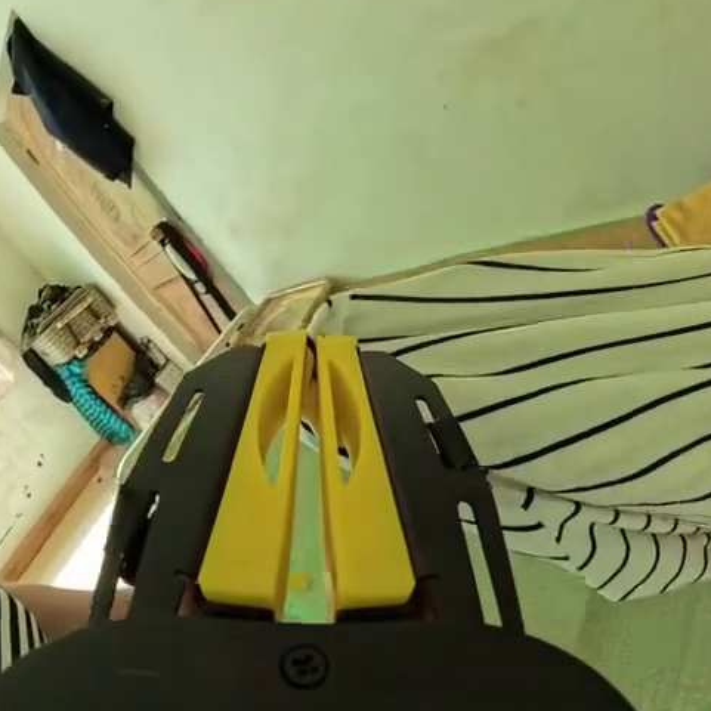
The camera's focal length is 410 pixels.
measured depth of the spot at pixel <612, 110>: 0.7 m
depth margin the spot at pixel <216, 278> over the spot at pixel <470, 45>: 0.9 m
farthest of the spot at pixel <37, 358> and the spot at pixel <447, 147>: The spot at pixel <37, 358>
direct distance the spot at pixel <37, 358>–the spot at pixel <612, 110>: 3.3 m
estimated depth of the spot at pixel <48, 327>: 2.1 m
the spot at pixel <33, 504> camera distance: 2.6 m
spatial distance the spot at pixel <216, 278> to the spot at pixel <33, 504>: 2.7 m
